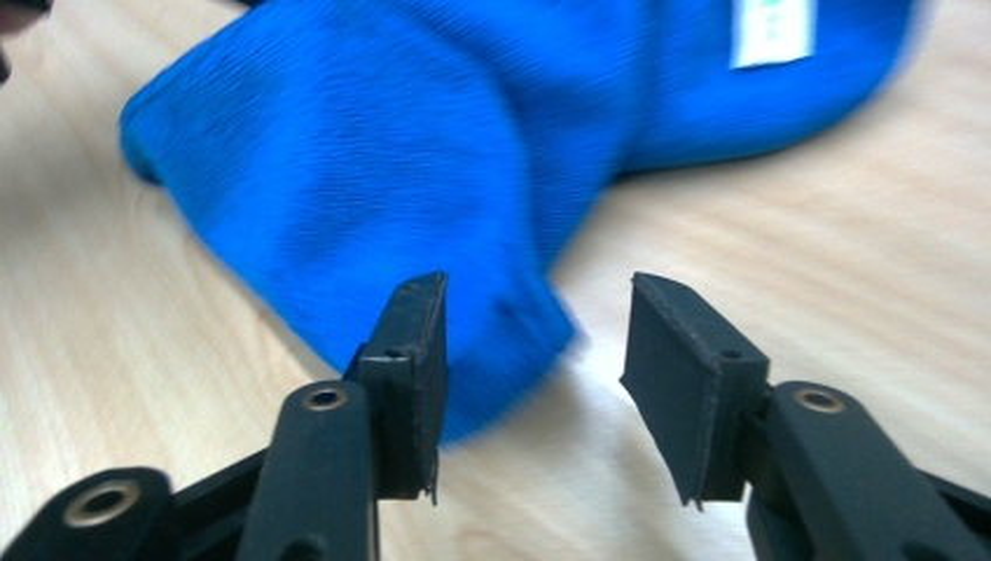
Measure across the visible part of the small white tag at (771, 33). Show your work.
True size ≈ 2.7 cm
Edge pixels: (732, 33), (814, 33)
Apparent size = 814 - 732 = 82 px
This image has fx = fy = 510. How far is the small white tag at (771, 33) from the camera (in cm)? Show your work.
Distance = focal length × true size / apparent size = 510 × 2.7 / 82 = 16.8 cm
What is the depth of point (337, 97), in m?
0.153
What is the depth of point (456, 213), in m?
0.151
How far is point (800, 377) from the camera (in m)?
0.129
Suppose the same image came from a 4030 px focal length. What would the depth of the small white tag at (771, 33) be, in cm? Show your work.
Distance = focal length × true size / apparent size = 4030 × 2.7 / 82 = 132.7 cm
